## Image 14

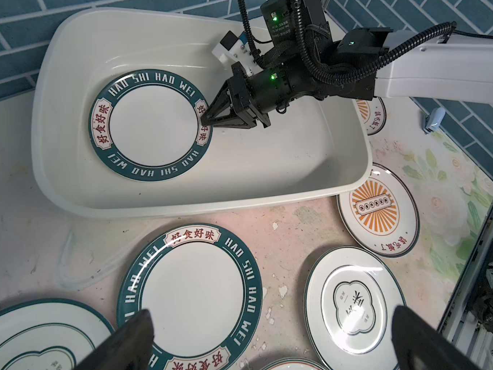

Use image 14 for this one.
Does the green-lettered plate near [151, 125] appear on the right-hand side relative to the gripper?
no

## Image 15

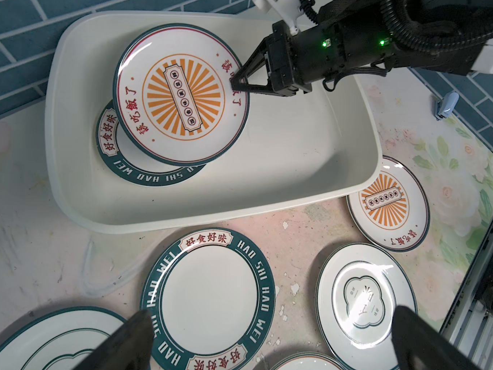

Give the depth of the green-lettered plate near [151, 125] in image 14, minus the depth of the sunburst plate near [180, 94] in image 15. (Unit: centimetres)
6 centimeters

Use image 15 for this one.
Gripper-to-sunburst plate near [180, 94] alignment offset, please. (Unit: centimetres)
left by 12 centimeters / up by 3 centimeters

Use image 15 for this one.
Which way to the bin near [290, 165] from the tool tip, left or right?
right

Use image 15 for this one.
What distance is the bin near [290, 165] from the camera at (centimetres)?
45 centimeters

